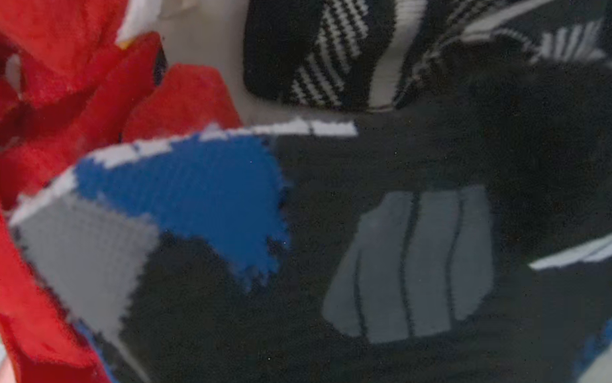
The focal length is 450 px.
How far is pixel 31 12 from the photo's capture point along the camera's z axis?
100 mm

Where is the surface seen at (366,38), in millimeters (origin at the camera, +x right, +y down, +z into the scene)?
(19, -49, 158)

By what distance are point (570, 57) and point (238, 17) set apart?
104 mm

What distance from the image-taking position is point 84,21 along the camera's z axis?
0.11 metres

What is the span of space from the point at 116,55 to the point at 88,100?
18mm

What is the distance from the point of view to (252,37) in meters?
0.16

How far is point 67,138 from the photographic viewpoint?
124 mm

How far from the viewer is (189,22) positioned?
0.16 meters

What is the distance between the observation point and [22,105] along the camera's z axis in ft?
0.44

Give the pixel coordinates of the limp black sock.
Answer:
(323, 311)

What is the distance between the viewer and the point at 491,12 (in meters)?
0.16

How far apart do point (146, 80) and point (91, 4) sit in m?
0.03

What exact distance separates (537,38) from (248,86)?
88 millimetres

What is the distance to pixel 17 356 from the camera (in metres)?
0.15

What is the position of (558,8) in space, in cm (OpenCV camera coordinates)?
(7.2, -5.2, 15.2)
